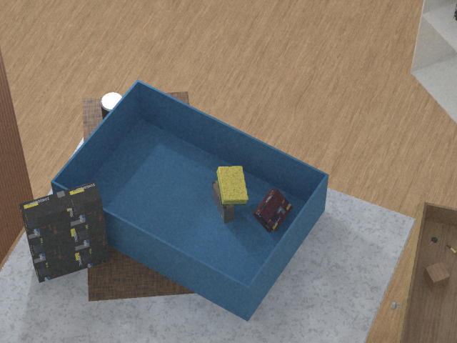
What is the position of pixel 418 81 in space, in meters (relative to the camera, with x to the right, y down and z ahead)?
(0.691, -0.325, 4.693)

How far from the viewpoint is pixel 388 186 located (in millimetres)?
4430

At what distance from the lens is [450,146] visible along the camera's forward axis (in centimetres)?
452.8

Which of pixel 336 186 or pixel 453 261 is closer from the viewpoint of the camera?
pixel 453 261

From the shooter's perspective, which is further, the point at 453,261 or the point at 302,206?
the point at 453,261

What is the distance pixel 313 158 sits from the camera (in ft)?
14.751

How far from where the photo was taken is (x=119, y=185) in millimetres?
3538

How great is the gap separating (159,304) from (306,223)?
0.437m

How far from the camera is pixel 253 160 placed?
349.9cm

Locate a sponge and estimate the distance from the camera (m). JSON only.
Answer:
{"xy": [232, 186], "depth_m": 3.416}

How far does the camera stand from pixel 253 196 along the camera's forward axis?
3.518 m

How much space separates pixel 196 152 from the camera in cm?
360.2

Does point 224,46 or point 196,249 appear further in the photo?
point 224,46

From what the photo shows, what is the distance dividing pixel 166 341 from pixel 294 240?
42.0 cm

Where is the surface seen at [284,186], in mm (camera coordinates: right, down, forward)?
(152, 42, 3511)

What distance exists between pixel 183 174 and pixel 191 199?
0.086 m

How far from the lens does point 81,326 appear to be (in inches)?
129.76

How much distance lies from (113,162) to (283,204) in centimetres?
49.5
